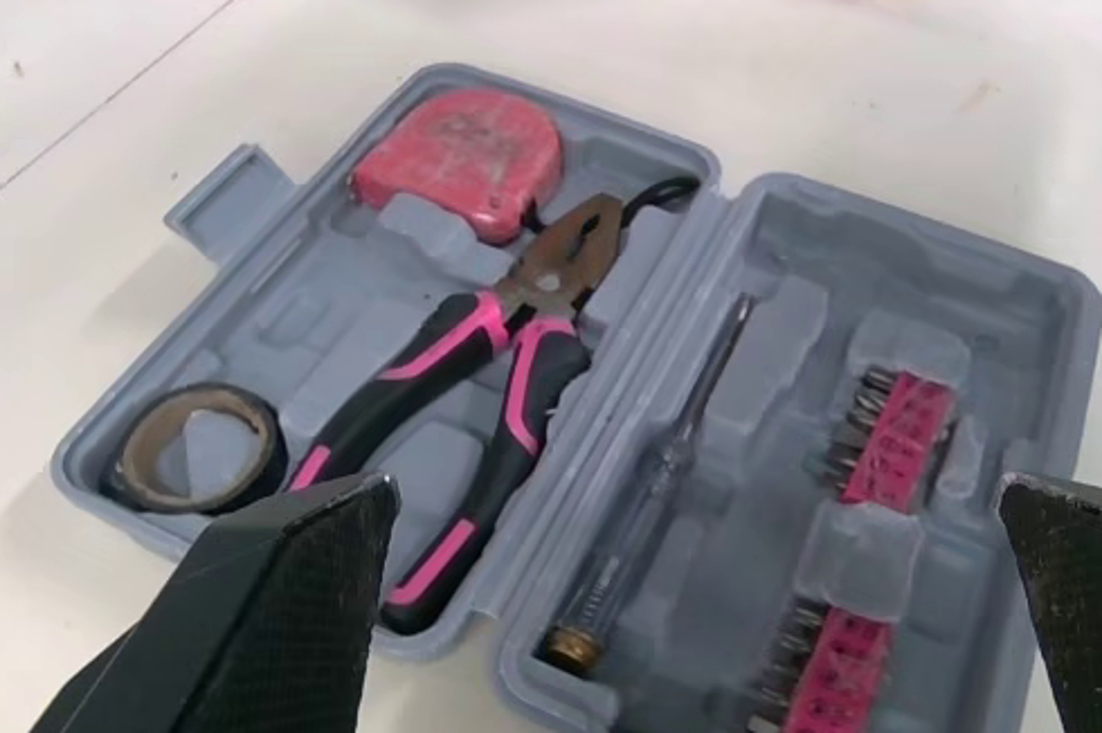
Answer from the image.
will need to grip the tape roll at (136, 482), how wide is it
(in millimeters) Just the number.
Answer:
44
Let me check the distance from the tape roll at (136, 482) to the screwdriver at (630, 536). (in millimeters) Just the number.
Answer:
132
